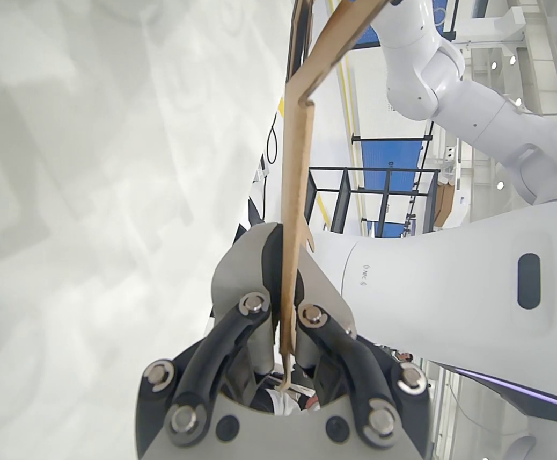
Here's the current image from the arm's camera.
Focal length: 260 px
The surface at (x=533, y=225) has a depth from the camera of 12.3 in.
The distance between the lens and the surface at (x=289, y=3) is 19.8 in.
From the viewpoint of this photo, the surface at (x=23, y=339) is 6.5 in away.
The depth of the thin cardboard sheet at (x=295, y=173) is 3.0 in.
The distance from the camera to the surface at (x=403, y=345) is 16.7 in.
